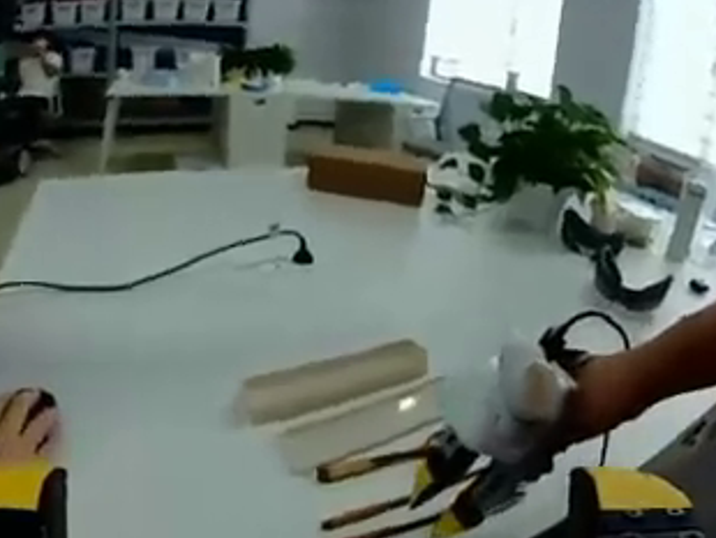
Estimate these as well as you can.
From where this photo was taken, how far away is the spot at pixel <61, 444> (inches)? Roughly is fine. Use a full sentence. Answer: The estimated depth of the spot at pixel <61, 444> from the camera is 16 inches.
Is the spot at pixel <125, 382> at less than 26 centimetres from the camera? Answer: No.
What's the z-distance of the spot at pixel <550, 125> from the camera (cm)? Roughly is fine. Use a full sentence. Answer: The z-distance from the camera to the spot at pixel <550, 125> is 111 centimetres.
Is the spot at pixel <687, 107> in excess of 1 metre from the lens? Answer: Yes.
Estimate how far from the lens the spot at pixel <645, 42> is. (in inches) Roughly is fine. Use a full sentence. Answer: The range from the camera to the spot at pixel <645, 42> is 94 inches.
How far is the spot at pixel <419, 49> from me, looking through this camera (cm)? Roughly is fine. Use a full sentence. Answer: Along the camera's viewing axis, the spot at pixel <419, 49> is 479 centimetres out.
